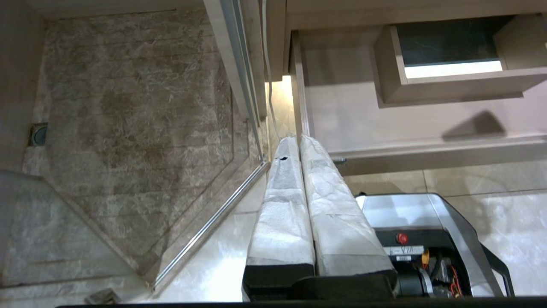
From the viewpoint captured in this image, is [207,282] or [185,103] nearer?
[207,282]

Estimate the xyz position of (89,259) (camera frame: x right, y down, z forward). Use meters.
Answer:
(-0.594, 0.333, 0.898)

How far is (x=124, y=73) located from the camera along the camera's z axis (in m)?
1.067

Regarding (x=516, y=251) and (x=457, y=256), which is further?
(x=516, y=251)

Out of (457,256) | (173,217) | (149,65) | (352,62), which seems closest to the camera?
(457,256)

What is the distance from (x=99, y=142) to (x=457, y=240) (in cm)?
116.4

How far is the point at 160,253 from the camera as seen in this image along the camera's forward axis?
90.3 centimetres

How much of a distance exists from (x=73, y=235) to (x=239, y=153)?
60.9 centimetres

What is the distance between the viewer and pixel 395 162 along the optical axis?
63.5cm

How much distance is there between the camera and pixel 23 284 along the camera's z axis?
2.903ft

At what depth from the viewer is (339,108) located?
791 mm

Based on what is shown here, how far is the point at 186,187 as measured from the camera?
0.953m

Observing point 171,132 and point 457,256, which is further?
point 171,132

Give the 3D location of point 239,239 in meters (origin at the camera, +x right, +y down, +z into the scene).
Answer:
(-0.110, 0.278, 0.934)

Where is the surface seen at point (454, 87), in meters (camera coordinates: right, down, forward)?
(0.484, -0.184, 0.731)

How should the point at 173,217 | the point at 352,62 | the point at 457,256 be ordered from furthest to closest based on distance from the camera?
1. the point at 173,217
2. the point at 352,62
3. the point at 457,256

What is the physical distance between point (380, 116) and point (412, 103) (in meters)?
0.103

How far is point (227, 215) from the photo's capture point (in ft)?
3.108

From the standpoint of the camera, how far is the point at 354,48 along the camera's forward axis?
32.50 inches

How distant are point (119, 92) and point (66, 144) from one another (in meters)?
0.258

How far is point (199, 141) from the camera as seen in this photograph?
3.273 feet

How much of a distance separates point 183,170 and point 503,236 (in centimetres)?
113.7

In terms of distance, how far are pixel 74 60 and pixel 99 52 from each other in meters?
0.099
